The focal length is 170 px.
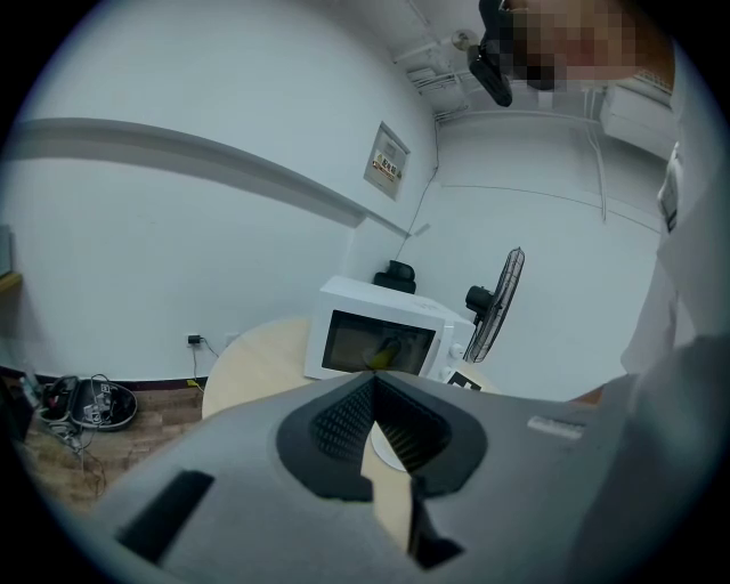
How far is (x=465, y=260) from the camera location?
149.0 cm

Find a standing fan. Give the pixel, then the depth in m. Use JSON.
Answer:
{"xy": [502, 307], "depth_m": 0.935}

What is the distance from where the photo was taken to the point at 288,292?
1181mm

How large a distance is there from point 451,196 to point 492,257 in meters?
0.769

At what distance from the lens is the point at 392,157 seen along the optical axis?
1.310 m

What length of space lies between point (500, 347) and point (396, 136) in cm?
205.9

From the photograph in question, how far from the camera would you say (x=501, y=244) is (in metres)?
1.280

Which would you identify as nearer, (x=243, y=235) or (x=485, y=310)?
(x=243, y=235)

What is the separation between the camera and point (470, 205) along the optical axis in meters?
1.456

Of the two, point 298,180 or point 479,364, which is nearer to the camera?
point 298,180

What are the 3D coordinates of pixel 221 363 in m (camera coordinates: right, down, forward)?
(-0.391, 0.195, 0.358)

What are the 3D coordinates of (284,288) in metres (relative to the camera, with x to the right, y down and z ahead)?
(-0.597, -0.016, 1.154)

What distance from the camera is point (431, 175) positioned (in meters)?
1.730

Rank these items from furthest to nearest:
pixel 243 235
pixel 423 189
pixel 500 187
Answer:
1. pixel 423 189
2. pixel 500 187
3. pixel 243 235

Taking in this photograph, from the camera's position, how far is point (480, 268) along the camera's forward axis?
1400 millimetres

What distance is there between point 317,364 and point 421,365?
0.923ft

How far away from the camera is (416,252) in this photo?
6.019 feet

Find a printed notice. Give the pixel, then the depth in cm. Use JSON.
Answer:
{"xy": [388, 163], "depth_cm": 129.6}

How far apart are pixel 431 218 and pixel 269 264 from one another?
5.304 feet
